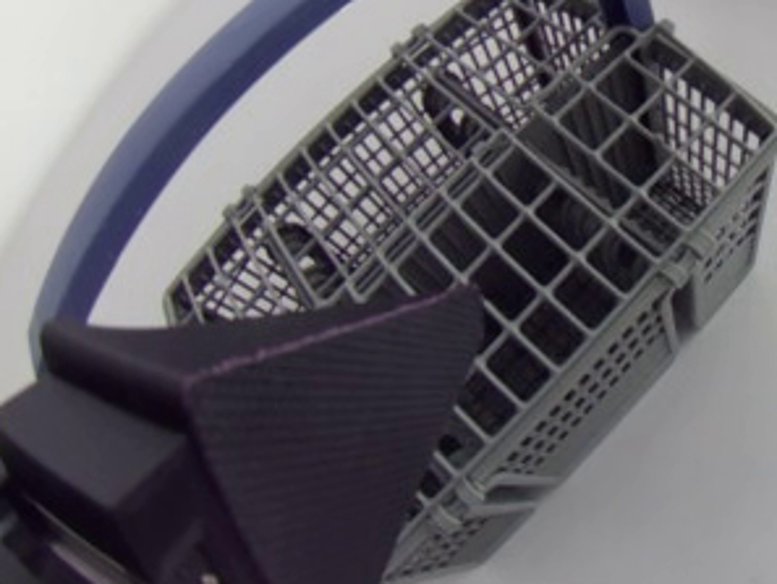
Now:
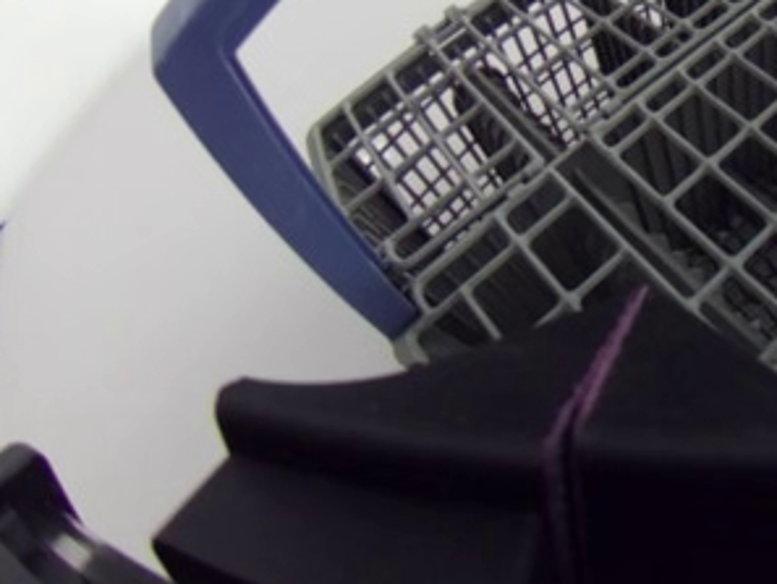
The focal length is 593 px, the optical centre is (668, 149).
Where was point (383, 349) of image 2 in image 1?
hidden
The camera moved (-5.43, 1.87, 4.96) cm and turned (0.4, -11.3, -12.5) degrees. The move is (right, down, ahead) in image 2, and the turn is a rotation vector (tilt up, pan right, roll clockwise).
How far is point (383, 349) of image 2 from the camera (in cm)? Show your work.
Match in image 1: hidden, so can't triangulate
Estimated depth ≈ 24.4 cm
